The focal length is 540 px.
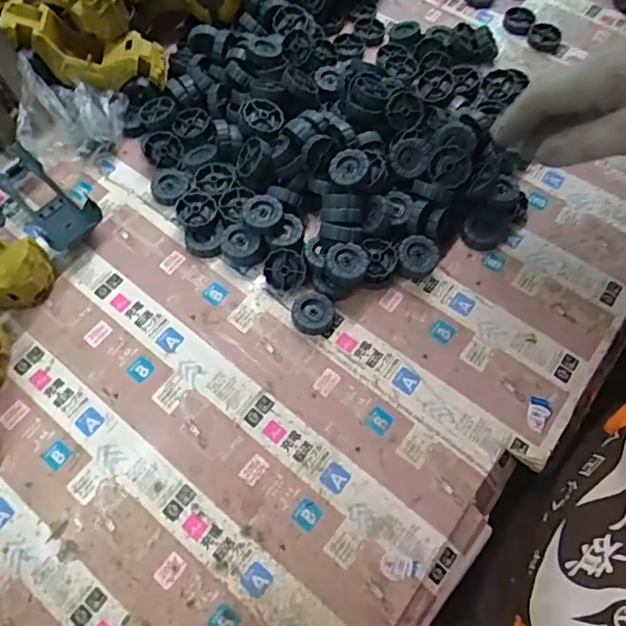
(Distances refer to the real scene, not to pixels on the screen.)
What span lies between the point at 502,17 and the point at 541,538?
1.972ft

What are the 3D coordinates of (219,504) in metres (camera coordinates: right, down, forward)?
(-0.075, 0.152, 0.429)

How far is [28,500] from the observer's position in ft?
1.42

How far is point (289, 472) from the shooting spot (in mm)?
439

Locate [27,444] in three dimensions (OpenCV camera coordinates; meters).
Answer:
(-0.240, 0.111, 0.451)

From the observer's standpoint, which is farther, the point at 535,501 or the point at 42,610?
the point at 535,501

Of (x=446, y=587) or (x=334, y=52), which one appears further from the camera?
(x=334, y=52)

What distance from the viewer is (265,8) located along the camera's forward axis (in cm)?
61.8

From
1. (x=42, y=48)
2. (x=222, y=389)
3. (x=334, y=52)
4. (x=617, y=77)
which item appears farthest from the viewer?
(x=334, y=52)

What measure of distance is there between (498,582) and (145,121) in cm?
55.4

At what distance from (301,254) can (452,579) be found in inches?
11.75

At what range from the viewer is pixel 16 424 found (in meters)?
0.46

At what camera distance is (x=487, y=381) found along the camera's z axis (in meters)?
0.47

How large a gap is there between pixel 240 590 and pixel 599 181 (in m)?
0.52

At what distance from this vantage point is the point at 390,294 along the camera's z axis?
1.682 feet

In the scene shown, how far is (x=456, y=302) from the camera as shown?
1.660ft

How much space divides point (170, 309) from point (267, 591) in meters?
0.25

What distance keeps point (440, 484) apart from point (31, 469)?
0.34 m

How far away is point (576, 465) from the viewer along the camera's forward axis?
48.0 centimetres

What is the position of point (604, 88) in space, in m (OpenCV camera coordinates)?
(0.210, -0.162, 0.388)

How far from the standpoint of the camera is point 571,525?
0.37 m

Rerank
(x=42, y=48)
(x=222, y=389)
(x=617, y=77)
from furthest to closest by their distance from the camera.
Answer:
(x=42, y=48) → (x=222, y=389) → (x=617, y=77)

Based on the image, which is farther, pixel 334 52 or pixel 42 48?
pixel 334 52
